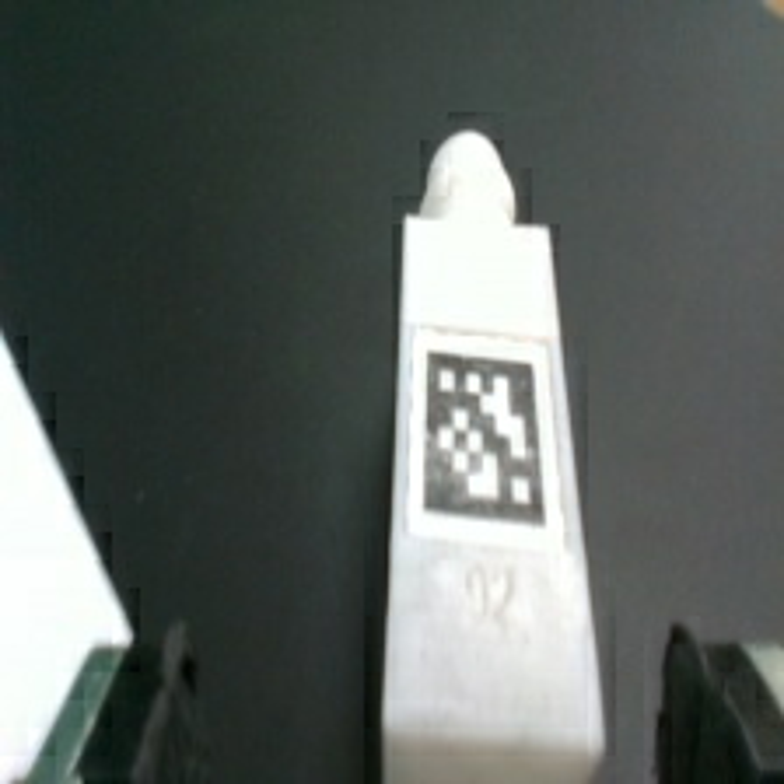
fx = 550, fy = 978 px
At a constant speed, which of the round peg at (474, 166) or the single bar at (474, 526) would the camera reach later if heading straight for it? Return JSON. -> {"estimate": "the round peg"}
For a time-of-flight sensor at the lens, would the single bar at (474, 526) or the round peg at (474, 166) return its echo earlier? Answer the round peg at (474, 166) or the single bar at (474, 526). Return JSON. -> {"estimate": "the single bar"}
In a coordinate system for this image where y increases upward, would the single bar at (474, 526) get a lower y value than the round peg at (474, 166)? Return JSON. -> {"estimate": "yes"}
